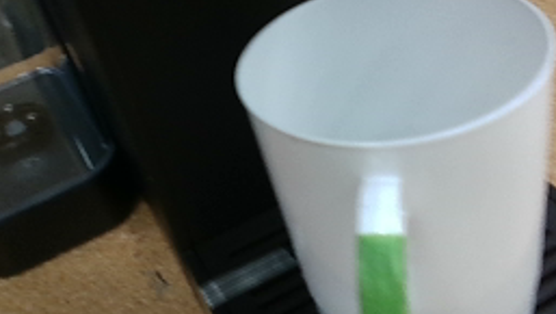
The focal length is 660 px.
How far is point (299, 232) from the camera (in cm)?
16.6
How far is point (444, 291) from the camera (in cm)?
15.5
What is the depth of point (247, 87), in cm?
16.4
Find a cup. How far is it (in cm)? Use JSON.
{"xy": [396, 96], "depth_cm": 19.8}
